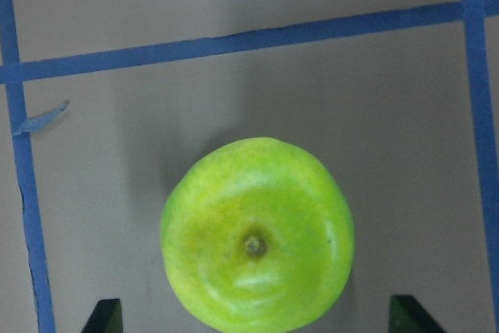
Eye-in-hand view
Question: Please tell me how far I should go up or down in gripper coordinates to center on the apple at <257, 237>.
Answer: up 2.2 cm

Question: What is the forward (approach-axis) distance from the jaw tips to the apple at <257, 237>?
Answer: approximately 1.2 cm

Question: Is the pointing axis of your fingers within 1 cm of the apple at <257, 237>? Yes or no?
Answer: no

